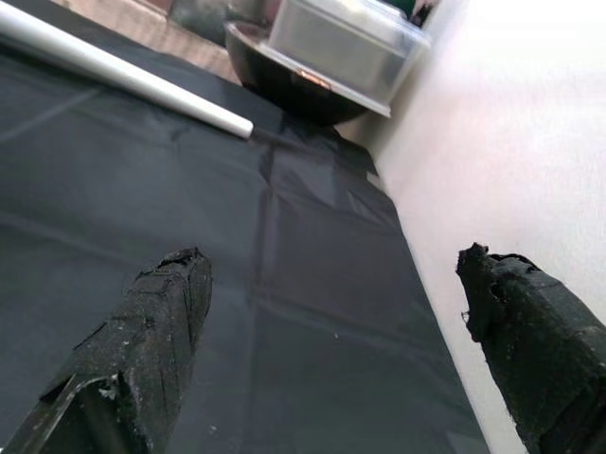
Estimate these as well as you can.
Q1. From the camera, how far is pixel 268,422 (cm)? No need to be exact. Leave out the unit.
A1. 21

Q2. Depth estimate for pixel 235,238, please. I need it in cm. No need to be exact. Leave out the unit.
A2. 33

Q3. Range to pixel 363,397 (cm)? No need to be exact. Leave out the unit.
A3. 25

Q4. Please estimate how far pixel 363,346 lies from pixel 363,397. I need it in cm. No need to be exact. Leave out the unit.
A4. 5

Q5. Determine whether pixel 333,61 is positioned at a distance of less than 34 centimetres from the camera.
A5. no

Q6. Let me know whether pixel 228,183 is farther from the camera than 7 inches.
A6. yes

